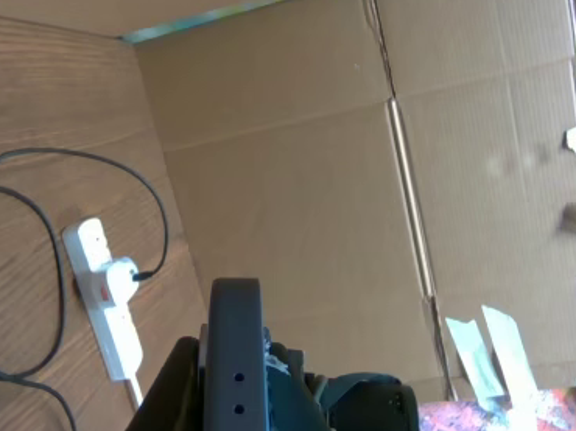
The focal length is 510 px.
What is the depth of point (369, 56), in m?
0.888
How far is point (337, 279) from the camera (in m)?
0.969
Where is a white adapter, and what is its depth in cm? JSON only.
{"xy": [105, 274], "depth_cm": 60.1}
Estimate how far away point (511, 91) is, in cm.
85.8
